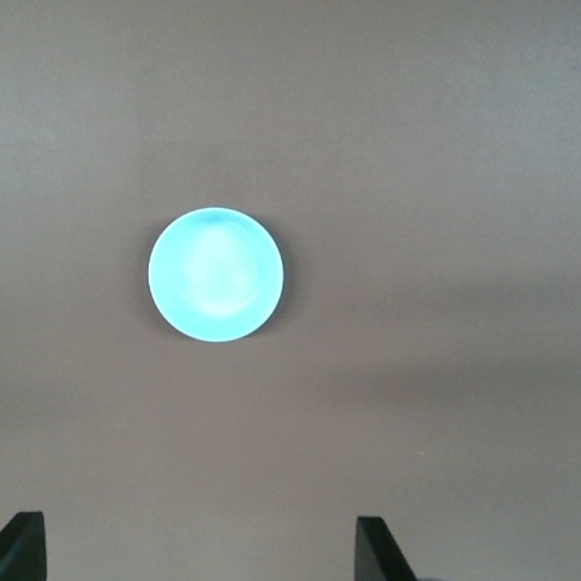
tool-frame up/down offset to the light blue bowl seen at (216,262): 8.6 centimeters up.
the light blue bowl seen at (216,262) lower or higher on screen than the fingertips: Higher.
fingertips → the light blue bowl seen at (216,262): 37.1 centimeters.
